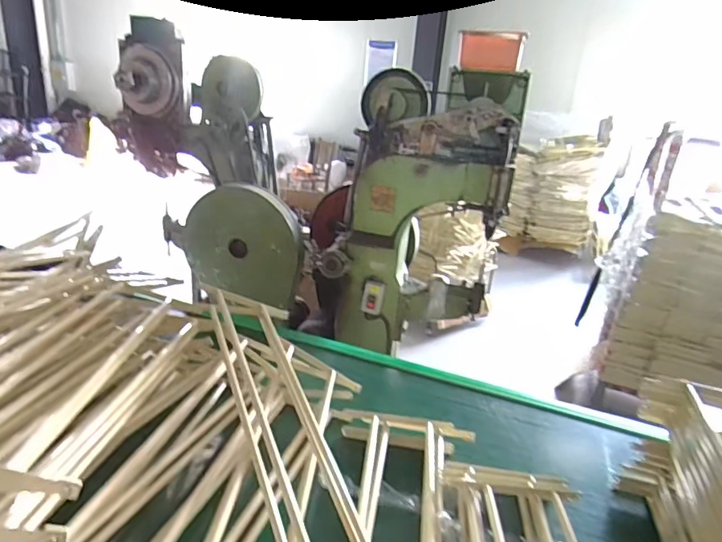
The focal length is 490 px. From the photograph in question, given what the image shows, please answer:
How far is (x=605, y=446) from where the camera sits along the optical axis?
3.839 feet

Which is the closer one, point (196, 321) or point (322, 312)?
point (196, 321)

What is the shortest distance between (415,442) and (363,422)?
0.448 ft

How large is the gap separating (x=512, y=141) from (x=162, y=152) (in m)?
1.386

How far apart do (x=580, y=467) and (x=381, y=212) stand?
99.6cm

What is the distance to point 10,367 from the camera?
2.792 ft

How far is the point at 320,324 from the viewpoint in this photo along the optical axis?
82.55 inches

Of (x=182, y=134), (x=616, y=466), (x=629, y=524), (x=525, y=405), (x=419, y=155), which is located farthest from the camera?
(x=182, y=134)

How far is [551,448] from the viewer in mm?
1174

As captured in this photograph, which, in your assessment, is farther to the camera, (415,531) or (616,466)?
(616,466)

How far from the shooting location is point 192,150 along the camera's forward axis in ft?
6.529

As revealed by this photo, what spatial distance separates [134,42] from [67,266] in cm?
105.3

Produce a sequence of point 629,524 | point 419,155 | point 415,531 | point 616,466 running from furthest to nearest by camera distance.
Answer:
point 419,155, point 616,466, point 629,524, point 415,531

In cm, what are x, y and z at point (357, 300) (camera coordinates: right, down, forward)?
(-1.4, 11.0, 183.6)

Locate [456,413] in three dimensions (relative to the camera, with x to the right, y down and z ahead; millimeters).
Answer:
(242, 363, 1246)

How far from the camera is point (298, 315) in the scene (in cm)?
202.5

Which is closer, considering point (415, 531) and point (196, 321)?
point (415, 531)

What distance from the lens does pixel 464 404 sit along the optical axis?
128.0 cm

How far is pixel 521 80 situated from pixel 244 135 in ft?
3.288

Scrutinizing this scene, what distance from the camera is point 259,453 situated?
79.3 centimetres

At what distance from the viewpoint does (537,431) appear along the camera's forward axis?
1.216 metres

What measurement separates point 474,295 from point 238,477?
4.280ft

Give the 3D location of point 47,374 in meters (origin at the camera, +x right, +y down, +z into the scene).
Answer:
(-0.571, 0.189, 0.892)
